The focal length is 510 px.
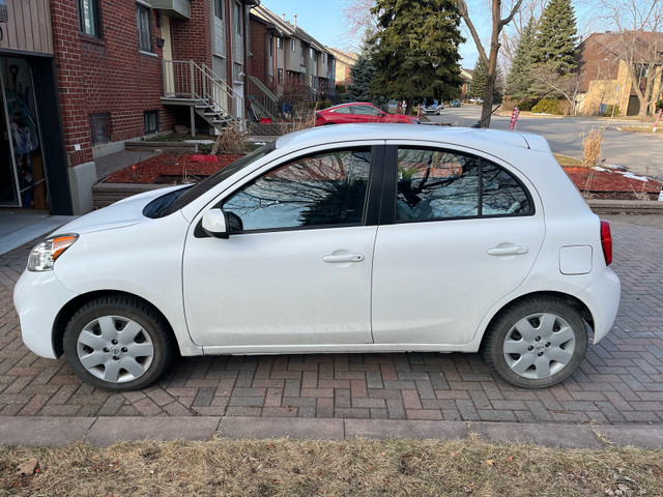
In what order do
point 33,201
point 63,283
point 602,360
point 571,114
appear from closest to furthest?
point 63,283 → point 602,360 → point 33,201 → point 571,114

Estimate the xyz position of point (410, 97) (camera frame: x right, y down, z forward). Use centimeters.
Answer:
(409, -778, 2648)

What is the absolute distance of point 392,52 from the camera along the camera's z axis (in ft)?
86.5

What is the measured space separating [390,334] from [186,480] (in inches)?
58.0

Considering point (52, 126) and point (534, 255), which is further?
point (52, 126)

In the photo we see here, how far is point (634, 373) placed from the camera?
3.76 m

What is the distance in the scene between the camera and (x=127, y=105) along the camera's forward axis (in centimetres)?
1376

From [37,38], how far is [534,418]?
24.3ft

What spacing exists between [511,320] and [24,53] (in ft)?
22.1

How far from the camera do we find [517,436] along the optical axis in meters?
2.97

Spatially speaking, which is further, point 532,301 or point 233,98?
point 233,98

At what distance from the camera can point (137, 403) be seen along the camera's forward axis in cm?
328

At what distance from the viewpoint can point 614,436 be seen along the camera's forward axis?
9.77 ft

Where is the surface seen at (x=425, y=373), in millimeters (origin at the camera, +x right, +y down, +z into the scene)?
(682, 908, 3732)

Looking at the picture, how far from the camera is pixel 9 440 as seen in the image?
113 inches

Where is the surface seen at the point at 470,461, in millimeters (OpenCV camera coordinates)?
(743, 1135, 2734)

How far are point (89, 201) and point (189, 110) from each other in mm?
10990

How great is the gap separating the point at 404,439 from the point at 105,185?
7.12m

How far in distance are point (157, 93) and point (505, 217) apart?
15.1 metres

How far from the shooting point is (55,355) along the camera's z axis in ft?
10.8

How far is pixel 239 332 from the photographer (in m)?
3.28

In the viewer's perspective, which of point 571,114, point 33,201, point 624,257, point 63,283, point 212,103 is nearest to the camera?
point 63,283

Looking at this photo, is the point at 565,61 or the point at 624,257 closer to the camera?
the point at 624,257
